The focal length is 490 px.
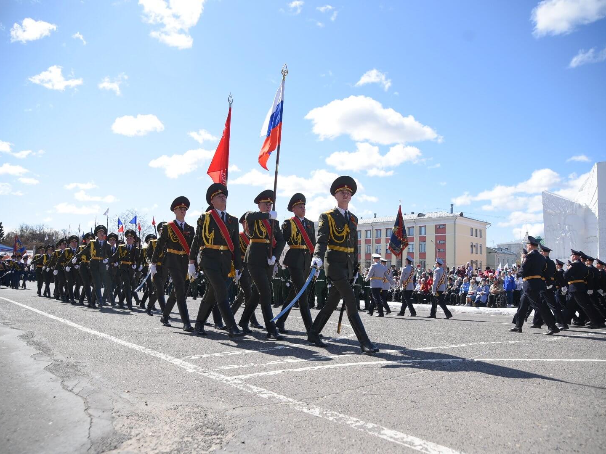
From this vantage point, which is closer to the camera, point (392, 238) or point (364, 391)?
point (364, 391)

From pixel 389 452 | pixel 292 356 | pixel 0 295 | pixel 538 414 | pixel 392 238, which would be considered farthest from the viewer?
pixel 392 238

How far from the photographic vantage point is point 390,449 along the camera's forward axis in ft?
9.77

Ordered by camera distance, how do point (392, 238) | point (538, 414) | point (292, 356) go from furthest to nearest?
point (392, 238) > point (292, 356) > point (538, 414)

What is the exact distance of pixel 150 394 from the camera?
4.20 m

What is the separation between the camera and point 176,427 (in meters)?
3.37

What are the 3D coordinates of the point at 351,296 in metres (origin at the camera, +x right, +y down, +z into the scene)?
(0.64, 0.93, 6.47)

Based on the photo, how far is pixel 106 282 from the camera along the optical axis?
47.0 feet

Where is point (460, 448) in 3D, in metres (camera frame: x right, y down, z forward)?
(0.97, 1.38, 2.99)

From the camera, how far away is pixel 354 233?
6924 millimetres

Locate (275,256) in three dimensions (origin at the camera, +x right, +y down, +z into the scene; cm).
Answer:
(-47, 50, 830)

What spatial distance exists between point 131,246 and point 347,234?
408 inches

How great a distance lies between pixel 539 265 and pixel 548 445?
302 inches

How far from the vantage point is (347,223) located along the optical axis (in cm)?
688

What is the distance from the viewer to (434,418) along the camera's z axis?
140 inches

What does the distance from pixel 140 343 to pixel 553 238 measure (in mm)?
21685

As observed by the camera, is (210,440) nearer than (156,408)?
Yes

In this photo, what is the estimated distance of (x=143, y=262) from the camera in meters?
15.7

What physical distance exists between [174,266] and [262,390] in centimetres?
553

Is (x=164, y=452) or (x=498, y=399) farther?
(x=498, y=399)

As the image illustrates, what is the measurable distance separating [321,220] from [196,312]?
7629mm

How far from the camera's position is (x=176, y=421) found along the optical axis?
3475 mm

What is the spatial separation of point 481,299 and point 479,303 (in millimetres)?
244
